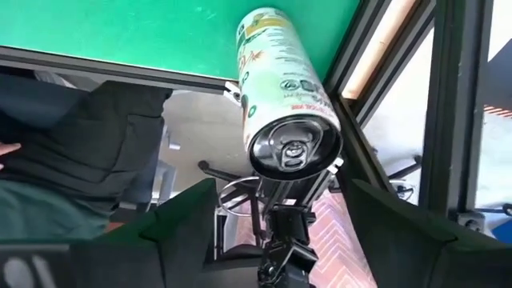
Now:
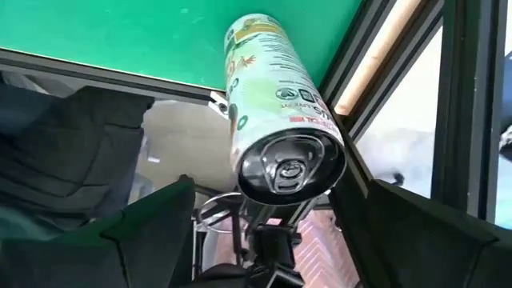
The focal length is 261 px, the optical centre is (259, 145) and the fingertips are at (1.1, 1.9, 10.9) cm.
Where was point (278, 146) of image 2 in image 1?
[282, 130]
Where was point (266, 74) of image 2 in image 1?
[272, 68]
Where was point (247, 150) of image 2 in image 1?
[256, 135]
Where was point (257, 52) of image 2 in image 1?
[264, 47]
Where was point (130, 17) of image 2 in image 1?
[146, 16]
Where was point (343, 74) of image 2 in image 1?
[349, 60]
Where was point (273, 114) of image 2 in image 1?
[277, 103]
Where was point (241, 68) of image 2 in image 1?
[250, 62]
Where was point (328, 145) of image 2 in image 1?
[326, 128]
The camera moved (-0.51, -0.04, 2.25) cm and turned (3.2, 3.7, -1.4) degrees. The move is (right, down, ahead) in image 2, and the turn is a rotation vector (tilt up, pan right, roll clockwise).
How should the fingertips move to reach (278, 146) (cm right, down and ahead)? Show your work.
In image 1: (282, 130)
Lens distortion: small
With the camera's turn undone = (282, 130) rotated by (-3.2, -3.7, 1.4) degrees = (265, 145)
Shift in x = 265 - 278 = -13 px
Pixels from centre = 265 - 259 = 6 px
Depth = (focal length × move right - pixels from centre × move ahead) / shift = (261 × (-0.51) - 6 × 2.25) / (-13) = (-133.11 - 13.5) / (-13) = -146.61 / (-13) = 11.3 cm
Right of the camera = (x - centre x) × depth / focal length = (278 - 259) × 11.3 / 261 = 0.8 cm
Down from the camera = (y - centre y) × depth / focal length = (146 - 145) × 11.3 / 261 = 0.0 cm
From the fingertips = (right, down, depth) - fingertips = (0.8, 0.0, 11.3) - (1.1, 1.9, 10.9) = (-0.3, -1.9, 0.4) cm
Is that point where the fingertips would close? maybe
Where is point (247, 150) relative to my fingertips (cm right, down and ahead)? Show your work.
In image 1: (256, 135)
Lens distortion: small
With the camera's turn undone = (256, 135) rotated by (-3.2, -3.7, 1.4) degrees = (239, 149)
Shift in x = 239 - 247 = -8 px, too small to triangulate
Estimated depth ≈ 11.7 cm
Right of the camera = (x - centre x) × depth / focal length = (247 - 259) × 11.7 / 261 = -0.5 cm
Down from the camera = (y - centre y) × depth / focal length = (150 - 145) × 11.7 / 261 = 0.2 cm
From the fingertips = (right, down, depth) - fingertips = (-0.5, 0.2, 11.7) - (1.1, 1.9, 10.9) = (-1.6, -1.7, 0.8) cm
Is that point where the fingertips would close? maybe
